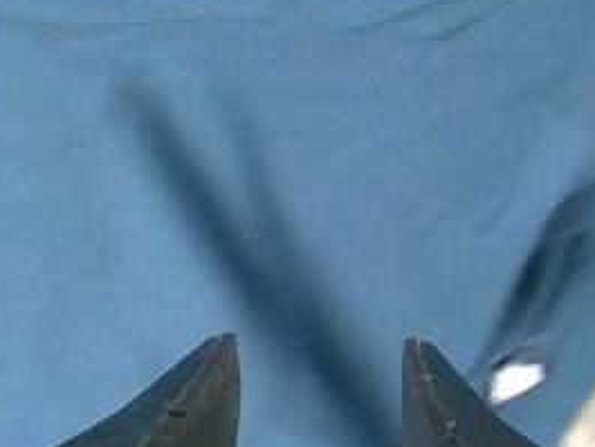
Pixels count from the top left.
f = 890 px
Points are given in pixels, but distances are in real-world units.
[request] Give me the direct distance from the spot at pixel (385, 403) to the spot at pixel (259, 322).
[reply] 5.7 centimeters.
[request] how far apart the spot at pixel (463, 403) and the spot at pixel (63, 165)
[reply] 27.5 centimeters.
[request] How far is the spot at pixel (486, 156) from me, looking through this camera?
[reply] 28.7 centimeters.
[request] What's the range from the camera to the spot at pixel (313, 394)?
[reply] 34.1 centimeters.
